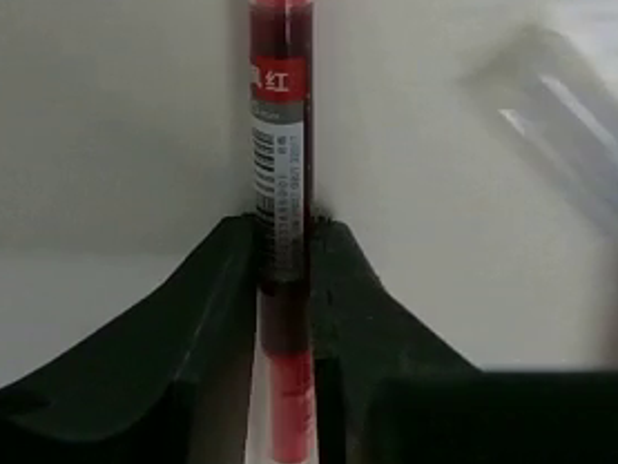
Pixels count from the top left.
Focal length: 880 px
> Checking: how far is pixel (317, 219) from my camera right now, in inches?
5.8 in
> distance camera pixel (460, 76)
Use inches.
5.2 in
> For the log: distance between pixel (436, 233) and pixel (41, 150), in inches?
2.6 in
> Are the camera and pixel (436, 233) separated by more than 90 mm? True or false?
True
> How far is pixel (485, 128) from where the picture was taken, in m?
0.138 m
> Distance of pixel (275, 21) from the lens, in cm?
12.0 cm
